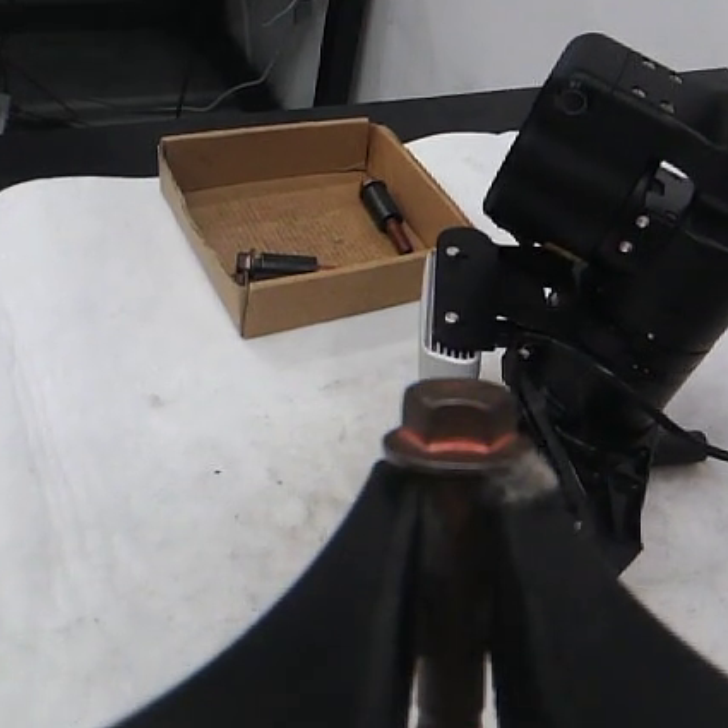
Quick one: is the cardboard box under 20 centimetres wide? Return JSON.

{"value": true}

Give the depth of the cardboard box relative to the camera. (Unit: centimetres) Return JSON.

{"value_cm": 58.6}

